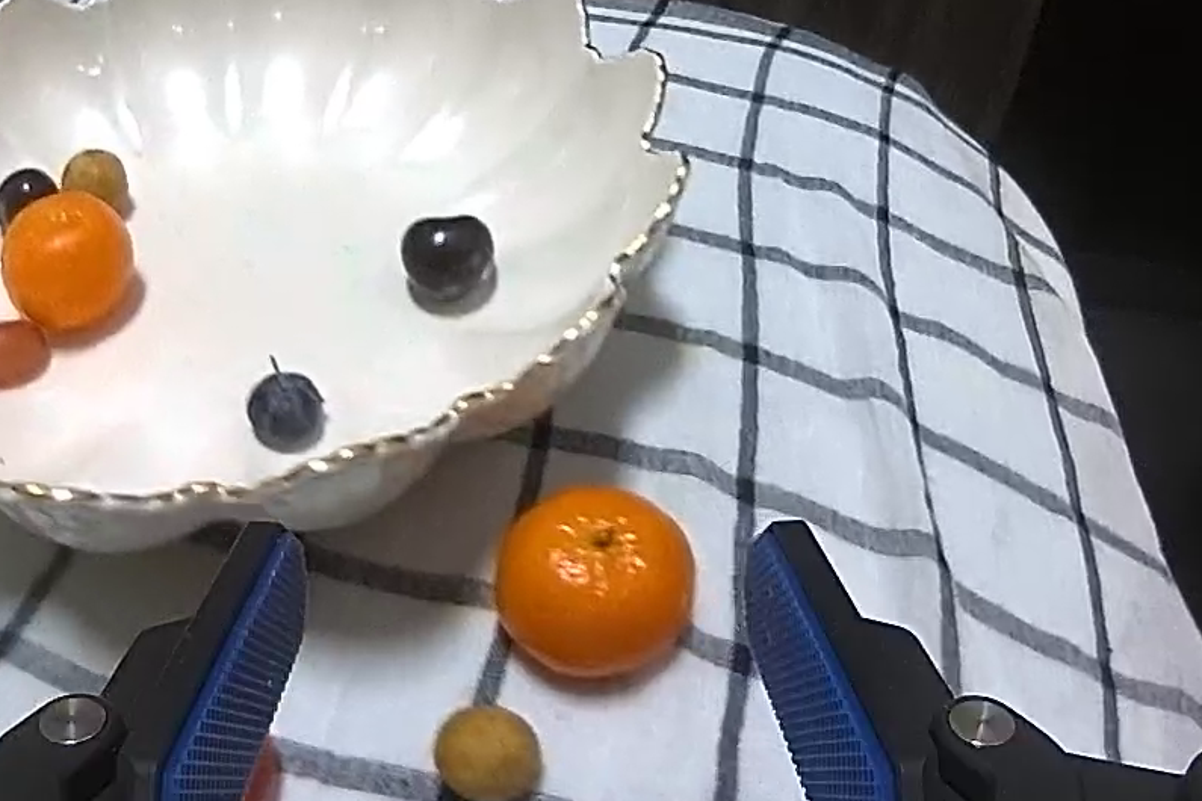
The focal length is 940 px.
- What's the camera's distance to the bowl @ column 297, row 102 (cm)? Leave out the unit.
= 36.7
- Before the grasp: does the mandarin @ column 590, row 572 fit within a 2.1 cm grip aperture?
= no
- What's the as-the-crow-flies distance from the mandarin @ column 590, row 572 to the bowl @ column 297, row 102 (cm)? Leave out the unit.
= 24.5
